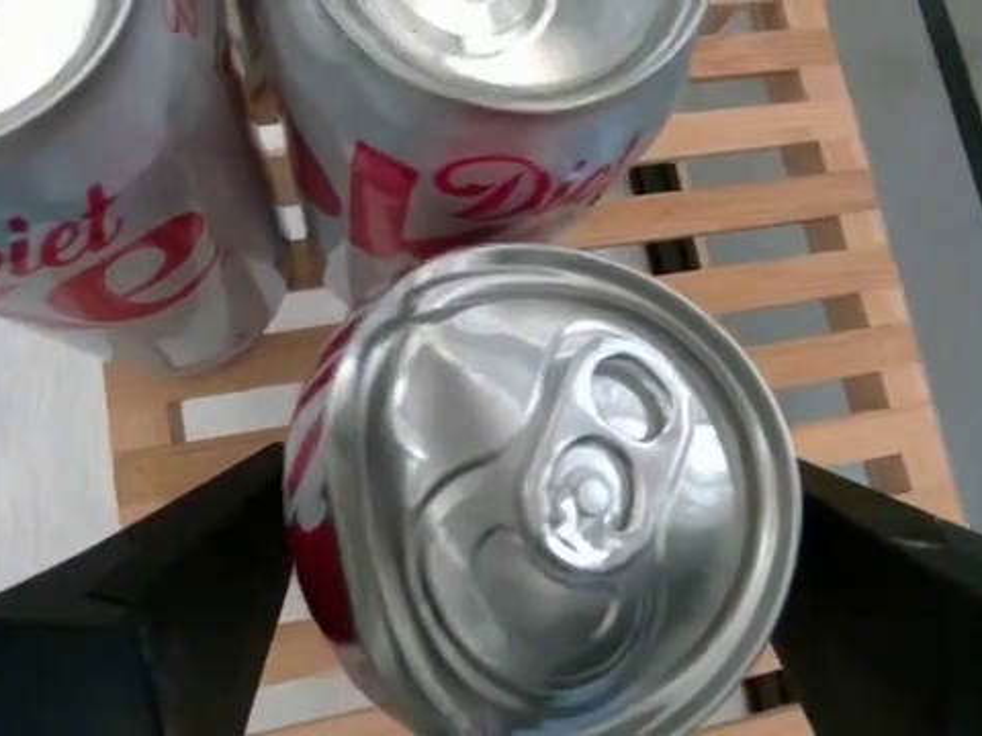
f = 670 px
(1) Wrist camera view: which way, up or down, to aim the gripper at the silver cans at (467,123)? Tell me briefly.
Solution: The gripper should go up.
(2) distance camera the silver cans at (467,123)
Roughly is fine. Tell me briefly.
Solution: It's roughly 0.08 m from the lens.
